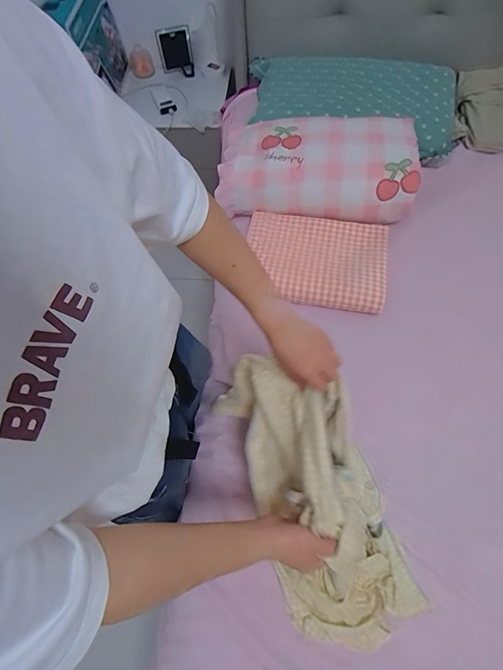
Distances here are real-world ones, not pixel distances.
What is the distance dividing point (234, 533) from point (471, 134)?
50.07 inches

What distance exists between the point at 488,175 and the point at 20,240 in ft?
4.27

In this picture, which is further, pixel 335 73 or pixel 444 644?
pixel 335 73

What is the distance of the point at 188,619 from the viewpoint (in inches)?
24.26

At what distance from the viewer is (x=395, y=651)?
1.883ft

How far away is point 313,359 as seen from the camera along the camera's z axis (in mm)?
459

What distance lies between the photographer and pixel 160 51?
1.28 m

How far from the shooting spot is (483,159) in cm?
107.3

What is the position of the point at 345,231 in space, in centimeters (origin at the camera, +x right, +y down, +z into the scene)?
(24.4, -26.9, 90.4)

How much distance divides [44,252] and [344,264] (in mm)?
737

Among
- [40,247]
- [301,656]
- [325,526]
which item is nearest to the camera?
[40,247]

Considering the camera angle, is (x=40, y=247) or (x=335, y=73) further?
(x=335, y=73)

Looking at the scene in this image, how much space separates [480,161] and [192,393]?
3.714 feet

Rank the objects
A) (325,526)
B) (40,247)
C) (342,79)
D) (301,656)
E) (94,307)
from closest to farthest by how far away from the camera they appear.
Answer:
(40,247) → (94,307) → (325,526) → (301,656) → (342,79)

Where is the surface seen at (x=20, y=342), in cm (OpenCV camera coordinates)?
(-14.4, 0.4, 21.8)

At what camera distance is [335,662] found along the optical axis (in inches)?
22.22

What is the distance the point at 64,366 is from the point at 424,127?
115.4 cm

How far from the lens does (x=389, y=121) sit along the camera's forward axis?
0.92m

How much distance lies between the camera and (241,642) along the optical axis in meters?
0.58

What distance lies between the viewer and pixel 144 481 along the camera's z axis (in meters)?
0.40

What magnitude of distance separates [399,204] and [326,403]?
589 mm

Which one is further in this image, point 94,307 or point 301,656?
point 301,656

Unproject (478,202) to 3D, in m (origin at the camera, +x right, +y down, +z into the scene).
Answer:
(0.702, -0.412, 1.082)
